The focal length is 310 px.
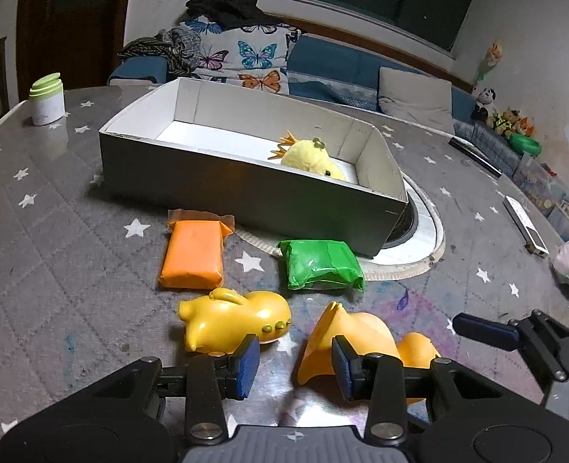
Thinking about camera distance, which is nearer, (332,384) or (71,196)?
(332,384)

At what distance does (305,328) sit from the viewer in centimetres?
21.6

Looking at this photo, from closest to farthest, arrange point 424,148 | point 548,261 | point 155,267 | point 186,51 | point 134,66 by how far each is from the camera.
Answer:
1. point 155,267
2. point 548,261
3. point 424,148
4. point 134,66
5. point 186,51

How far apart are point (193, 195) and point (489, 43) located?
3.05 m

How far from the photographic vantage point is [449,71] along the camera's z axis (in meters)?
2.42

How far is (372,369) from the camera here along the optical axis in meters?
0.09

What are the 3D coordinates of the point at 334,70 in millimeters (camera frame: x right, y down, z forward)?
(305, -1037, 1776)

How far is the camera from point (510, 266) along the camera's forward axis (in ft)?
1.15

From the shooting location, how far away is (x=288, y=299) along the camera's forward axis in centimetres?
23.3

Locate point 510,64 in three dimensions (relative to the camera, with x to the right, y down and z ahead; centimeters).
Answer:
(182.5, -146.2, 177.3)

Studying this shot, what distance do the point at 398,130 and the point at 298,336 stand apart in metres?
0.56

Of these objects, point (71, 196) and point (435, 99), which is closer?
point (71, 196)

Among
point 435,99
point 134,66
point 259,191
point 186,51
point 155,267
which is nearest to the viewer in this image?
point 155,267

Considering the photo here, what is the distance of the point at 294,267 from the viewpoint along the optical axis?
0.23 m

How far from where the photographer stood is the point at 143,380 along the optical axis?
73 millimetres

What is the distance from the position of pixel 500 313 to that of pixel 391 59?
2260 millimetres

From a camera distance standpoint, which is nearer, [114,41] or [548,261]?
[548,261]

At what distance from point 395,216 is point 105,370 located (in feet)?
0.84

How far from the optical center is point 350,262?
24.3 cm

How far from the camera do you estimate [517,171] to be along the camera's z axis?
1.65 m

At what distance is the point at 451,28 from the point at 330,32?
4.915 feet

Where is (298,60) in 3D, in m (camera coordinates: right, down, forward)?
(0.074, -1.060, 1.702)

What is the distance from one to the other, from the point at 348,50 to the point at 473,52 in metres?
1.50
